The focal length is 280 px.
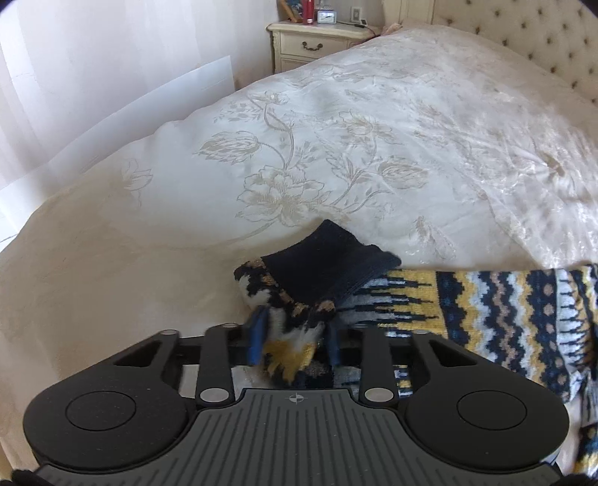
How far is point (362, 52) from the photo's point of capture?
546mm

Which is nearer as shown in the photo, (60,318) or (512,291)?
(60,318)

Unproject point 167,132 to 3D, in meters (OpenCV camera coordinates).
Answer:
(-0.145, -0.132, 0.272)

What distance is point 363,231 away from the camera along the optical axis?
0.21 meters

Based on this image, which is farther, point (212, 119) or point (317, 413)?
point (212, 119)

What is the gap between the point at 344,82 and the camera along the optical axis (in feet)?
1.29

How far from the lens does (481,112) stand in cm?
41.2

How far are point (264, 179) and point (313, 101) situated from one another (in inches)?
6.70

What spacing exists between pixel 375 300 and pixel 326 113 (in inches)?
9.70

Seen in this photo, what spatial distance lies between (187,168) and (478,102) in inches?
23.29

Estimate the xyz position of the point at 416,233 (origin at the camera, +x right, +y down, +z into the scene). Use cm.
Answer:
(10.2, -1.4, 21.8)

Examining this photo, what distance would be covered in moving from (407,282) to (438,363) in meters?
0.12

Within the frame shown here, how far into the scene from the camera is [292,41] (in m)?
1.22

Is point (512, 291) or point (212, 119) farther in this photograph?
point (212, 119)

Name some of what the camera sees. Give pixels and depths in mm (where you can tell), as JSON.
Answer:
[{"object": "cream nightstand", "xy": [314, 45], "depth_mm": 1193}, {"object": "navy cuff", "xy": [321, 265]}, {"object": "cream floral bedspread", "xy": [299, 168], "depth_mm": 250}, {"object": "white curtain", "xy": [74, 74]}, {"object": "tufted headboard", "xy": [523, 34]}]

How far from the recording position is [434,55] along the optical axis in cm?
62.1

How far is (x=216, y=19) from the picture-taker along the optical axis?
2.955ft

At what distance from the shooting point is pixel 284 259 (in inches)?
7.10
